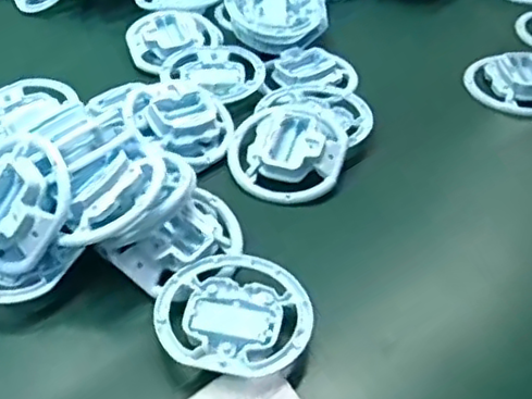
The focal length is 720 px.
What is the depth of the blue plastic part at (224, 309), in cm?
49.6
